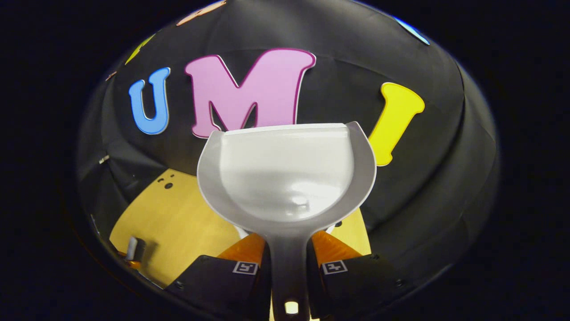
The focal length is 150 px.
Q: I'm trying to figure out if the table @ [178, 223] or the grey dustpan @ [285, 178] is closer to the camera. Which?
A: grey dustpan
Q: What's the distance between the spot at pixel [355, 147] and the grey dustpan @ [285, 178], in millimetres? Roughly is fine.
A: 95
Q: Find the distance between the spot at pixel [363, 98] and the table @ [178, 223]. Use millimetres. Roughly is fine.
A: 671
